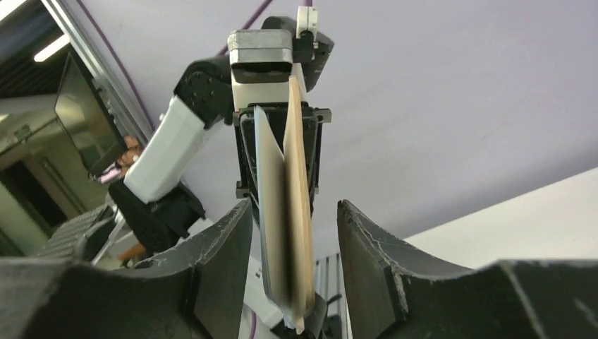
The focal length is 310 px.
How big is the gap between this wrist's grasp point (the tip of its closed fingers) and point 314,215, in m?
0.64

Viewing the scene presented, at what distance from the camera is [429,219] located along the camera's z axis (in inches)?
29.33

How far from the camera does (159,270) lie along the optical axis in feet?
0.21

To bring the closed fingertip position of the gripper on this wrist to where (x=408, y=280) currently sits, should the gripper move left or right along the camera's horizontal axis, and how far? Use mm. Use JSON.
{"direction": "right", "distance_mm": 22}

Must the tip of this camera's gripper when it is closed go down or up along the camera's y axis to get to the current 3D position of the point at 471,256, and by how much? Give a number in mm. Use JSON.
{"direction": "down", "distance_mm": 145}

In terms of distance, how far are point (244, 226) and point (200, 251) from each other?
0.124 ft

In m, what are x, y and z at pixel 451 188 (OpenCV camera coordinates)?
(0.362, 0.041, 0.712)

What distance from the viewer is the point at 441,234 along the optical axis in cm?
66.8

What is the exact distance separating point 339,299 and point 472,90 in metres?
0.52

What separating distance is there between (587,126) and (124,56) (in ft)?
3.34

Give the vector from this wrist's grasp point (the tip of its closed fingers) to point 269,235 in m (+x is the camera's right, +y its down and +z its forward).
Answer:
(-0.011, 0.012, -0.015)

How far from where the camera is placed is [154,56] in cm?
68.4

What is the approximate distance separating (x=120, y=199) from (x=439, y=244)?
604 mm

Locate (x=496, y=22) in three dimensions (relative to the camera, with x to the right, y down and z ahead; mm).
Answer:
(388, -287, 587)

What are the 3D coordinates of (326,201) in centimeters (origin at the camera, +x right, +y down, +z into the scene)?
(7.3, 7.7, 76.1)

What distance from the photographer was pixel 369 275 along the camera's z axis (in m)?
0.08

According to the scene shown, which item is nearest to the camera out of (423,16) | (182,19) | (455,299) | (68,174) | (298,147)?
(455,299)

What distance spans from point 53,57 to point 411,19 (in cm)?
428.0

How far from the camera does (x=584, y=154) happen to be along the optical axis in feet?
2.14

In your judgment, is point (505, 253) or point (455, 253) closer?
point (505, 253)

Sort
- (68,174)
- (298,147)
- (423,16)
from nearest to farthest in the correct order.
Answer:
(298,147) < (423,16) < (68,174)

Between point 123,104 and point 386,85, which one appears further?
point 123,104

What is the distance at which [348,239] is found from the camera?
0.385 ft

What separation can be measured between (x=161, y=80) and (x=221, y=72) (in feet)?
1.52

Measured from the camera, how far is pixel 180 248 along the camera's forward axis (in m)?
0.09

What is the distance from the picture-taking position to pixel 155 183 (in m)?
0.41

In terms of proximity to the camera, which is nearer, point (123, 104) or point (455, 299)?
point (455, 299)
